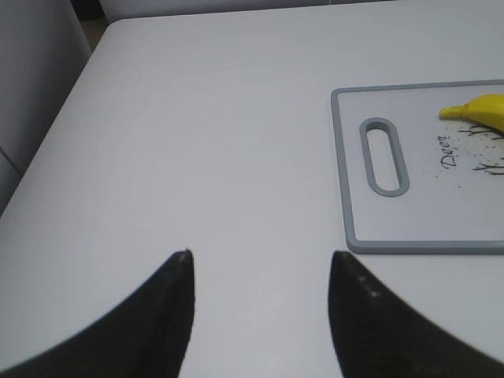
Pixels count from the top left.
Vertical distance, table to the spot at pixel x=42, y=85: 18 mm.
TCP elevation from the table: 217 mm.
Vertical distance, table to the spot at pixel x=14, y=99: 43 mm.
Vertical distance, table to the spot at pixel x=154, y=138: 0 mm.
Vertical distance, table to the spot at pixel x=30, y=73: 44 mm.
